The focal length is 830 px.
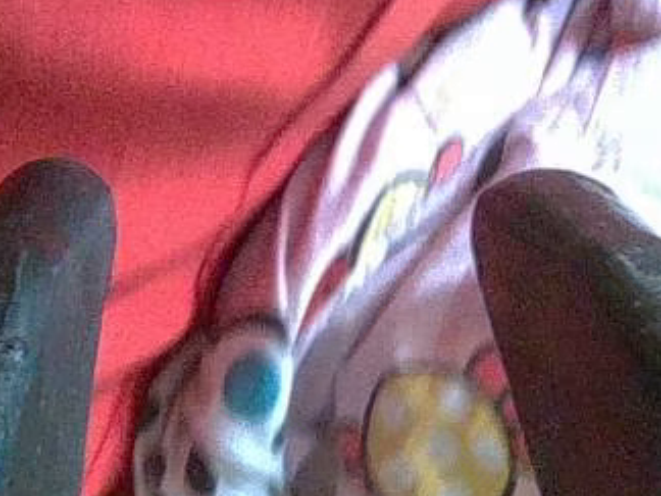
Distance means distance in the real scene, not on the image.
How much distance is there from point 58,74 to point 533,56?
408mm

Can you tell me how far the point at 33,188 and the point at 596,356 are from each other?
6.2cm

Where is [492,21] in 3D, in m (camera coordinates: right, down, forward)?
(0.095, -0.135, 0.492)

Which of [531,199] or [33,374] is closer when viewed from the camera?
[33,374]

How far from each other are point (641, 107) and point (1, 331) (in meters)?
0.421

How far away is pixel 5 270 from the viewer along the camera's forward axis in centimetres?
7.3

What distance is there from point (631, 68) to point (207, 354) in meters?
0.276

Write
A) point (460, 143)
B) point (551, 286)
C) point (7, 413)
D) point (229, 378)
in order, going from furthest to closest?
point (460, 143)
point (229, 378)
point (551, 286)
point (7, 413)

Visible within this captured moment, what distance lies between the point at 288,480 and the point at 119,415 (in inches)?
3.19

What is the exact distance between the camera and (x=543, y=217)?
0.307 feet

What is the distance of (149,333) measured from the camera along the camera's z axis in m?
0.308

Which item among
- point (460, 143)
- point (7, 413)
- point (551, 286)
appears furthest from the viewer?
point (460, 143)

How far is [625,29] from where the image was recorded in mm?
500

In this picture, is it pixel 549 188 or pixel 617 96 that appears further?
pixel 617 96

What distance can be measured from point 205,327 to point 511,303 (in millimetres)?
296

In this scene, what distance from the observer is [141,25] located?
0.120 meters

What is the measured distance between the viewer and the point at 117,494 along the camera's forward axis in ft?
1.213

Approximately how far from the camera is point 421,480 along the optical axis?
14.55 inches

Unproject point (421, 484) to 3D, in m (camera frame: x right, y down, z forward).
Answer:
(0.037, 0.100, 0.369)

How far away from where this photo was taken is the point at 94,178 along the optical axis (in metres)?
0.100

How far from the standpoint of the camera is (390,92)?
0.431 meters

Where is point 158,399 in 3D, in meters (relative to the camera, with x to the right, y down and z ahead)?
(-0.082, 0.070, 0.388)
